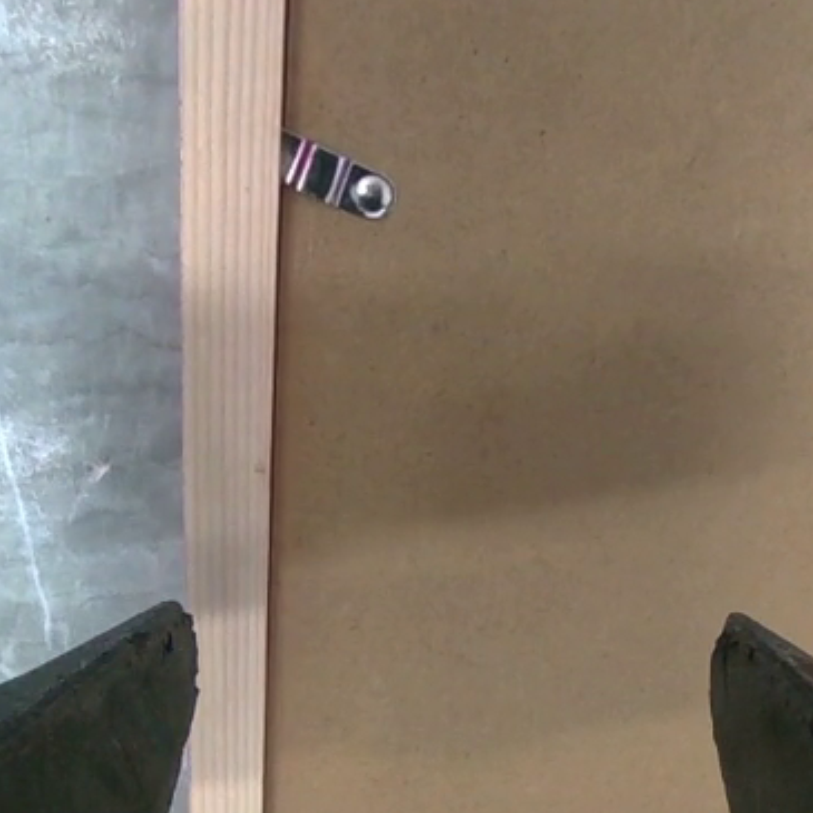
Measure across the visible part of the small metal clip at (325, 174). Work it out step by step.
Actual size ≈ 1.8 cm
Opposite edges: (284, 157), (390, 202)
Apparent size = √((390 - 284)² + (202 - 157)²) = 115 px
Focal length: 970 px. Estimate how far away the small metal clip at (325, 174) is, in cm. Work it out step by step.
Distance from the camera = focal length × actual size / apparent size = 970 × 1.8 / 115 = 15.2 cm
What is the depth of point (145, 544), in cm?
18.2
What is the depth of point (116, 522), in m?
0.179
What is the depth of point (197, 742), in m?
0.189
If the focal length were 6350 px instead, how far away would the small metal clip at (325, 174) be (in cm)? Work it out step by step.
Distance from the camera = focal length × actual size / apparent size = 6350 × 1.8 / 115 = 99.4 cm
